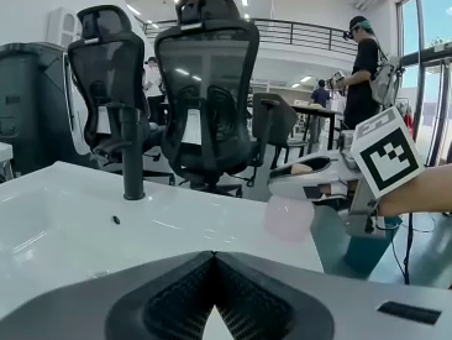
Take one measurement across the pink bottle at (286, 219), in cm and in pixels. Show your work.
Real size ≈ 7.3 cm
Endpoints: (264, 216), (312, 223)
Apparent size = √((312 - 264)² + (223 - 216)²) = 49 px
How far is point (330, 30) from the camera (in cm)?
468.5
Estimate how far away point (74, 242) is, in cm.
24.5
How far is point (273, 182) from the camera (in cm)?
25.5
